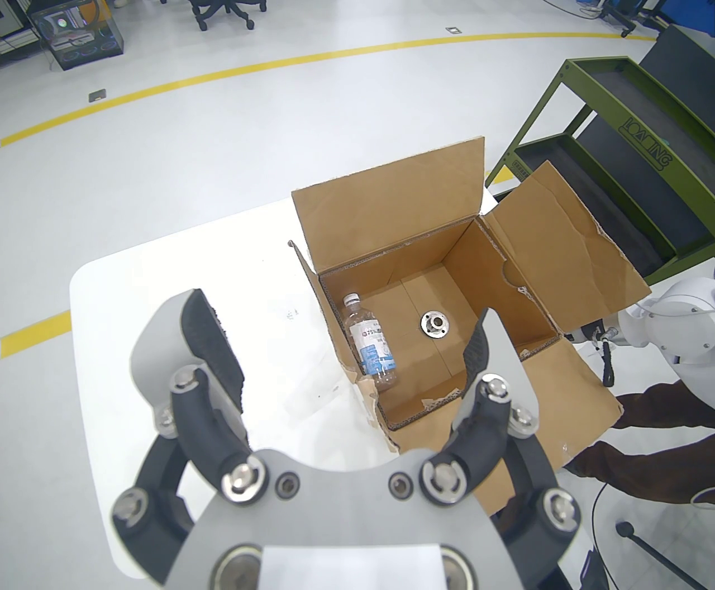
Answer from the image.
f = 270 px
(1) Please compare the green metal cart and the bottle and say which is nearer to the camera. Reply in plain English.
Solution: The green metal cart and the bottle differ in depth, and the closer of them is the bottle.
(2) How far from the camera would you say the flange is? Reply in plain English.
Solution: The camera sees the flange at a depth of 0.535 m.
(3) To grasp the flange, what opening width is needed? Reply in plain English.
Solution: The physical width of the flange comes out to 0.059 m.
